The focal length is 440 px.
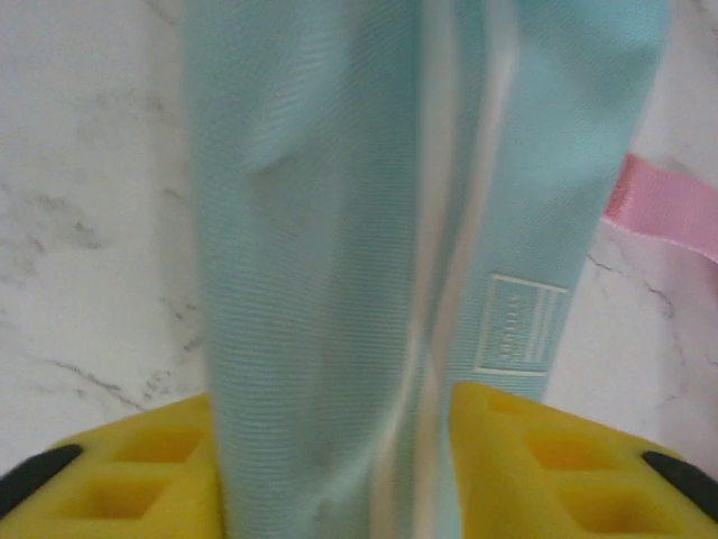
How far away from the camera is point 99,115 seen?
0.117 m

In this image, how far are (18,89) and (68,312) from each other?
5.9 centimetres

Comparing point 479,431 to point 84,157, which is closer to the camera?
point 479,431

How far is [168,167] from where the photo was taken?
12.2 centimetres

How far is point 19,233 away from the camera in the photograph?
114 millimetres

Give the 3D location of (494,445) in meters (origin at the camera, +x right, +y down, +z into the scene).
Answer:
(0.021, 0.027, 0.066)

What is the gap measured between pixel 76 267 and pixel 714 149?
0.218 meters

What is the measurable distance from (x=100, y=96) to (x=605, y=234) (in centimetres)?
16.4

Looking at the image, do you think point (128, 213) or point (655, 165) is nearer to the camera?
point (128, 213)

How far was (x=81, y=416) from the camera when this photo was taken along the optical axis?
0.120 meters

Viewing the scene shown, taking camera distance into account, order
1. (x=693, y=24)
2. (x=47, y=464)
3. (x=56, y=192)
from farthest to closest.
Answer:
(x=693, y=24), (x=56, y=192), (x=47, y=464)

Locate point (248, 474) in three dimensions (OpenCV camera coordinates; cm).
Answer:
(-1.7, 3.3, 6.9)

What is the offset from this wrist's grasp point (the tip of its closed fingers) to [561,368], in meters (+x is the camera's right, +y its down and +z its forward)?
(0.071, 0.006, 0.058)

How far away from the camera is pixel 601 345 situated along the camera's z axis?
157mm

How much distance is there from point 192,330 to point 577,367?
0.130 meters

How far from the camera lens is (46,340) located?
11.7 cm

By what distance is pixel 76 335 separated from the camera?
11.9cm

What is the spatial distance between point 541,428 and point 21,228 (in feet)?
0.431

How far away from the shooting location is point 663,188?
15.8 cm

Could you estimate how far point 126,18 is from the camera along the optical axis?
0.117m

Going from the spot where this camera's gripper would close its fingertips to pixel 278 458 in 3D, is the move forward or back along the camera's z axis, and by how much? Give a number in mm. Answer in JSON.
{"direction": "back", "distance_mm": 26}

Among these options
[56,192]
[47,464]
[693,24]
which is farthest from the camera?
[693,24]

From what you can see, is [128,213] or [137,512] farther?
[128,213]

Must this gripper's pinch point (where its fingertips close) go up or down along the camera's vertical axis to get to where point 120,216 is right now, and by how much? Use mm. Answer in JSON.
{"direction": "up", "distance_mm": 44}

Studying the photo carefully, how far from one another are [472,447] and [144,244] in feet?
0.327

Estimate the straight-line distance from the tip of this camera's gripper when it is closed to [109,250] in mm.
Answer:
81

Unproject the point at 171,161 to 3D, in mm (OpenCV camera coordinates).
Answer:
(-52, -30, 122)
